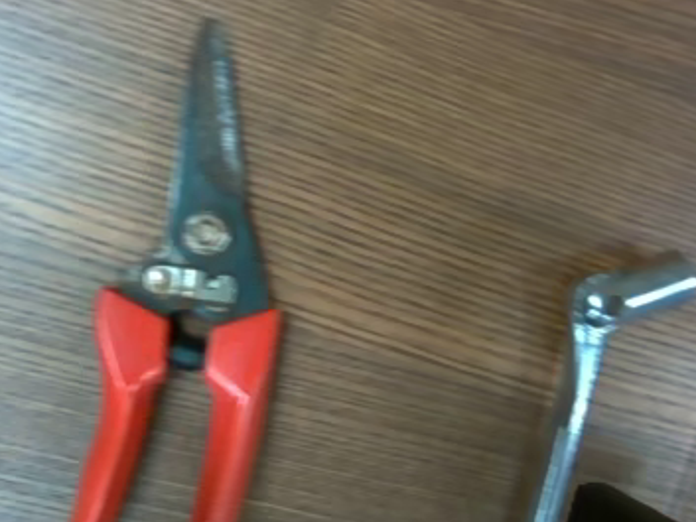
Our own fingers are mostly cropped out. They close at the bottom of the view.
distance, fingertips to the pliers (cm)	9.1
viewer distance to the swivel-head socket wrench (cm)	18.3
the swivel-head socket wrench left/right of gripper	right
